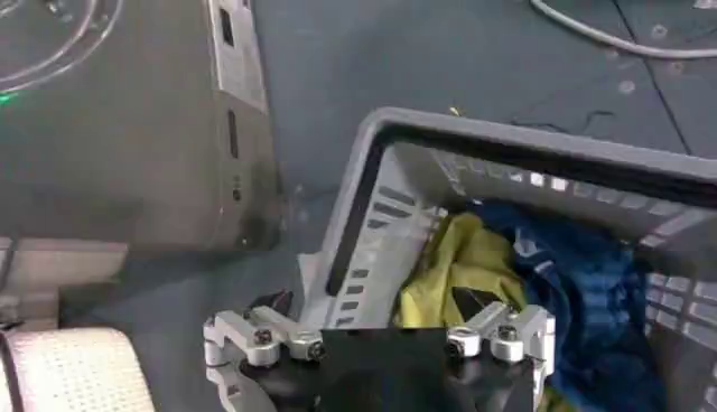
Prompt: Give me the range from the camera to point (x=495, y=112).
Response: 23.6 in

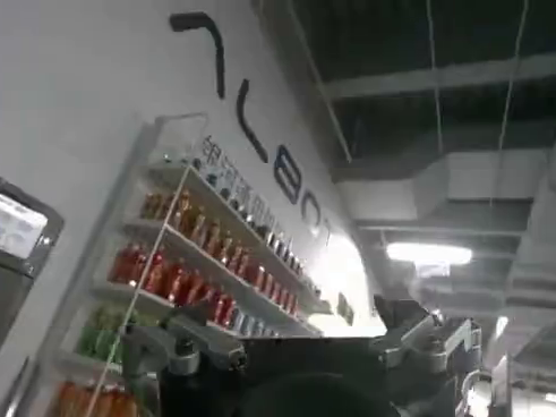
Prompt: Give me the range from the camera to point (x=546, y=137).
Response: 151.7 in

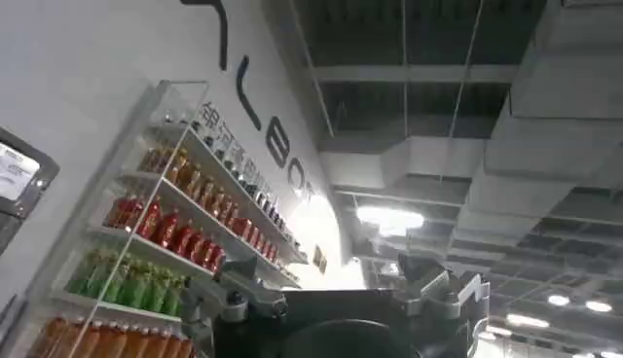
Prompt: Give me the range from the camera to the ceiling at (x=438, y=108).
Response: 176.1 in

